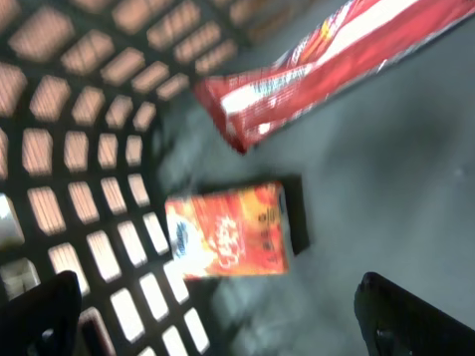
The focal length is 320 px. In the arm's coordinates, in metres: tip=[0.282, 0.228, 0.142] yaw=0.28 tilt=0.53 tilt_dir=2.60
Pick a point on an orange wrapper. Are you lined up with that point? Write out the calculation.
Orange wrapper: at (227, 225)
Going straight down, the gripper lands at: (276, 226)
Error right in the image ≈ -0.027 m
Error up in the image ≈ -0.001 m
Image right, in the arm's axes = (cos(yaw), sin(yaw)) = (cos(0.28), sin(0.28)) = (0.961, 0.276)
Image up, in the arm's axes = (-sin(yaw), cos(yaw)) = (-0.276, 0.961)
Move = error right * image right + error up * image up = -0.027 * (0.961, 0.276) + (-0.001) * (-0.276, 0.961) = (-0.026, -0.008) m
New position = tip + move = (0.282, 0.228) + (-0.026, -0.008) = (0.256, 0.220) m
Length of the move = sqrt((-0.026)^2 + (-0.008)^2) = 0.027 m
Lined up (within 0.02 m)? 0.027 >= 0.02, so no
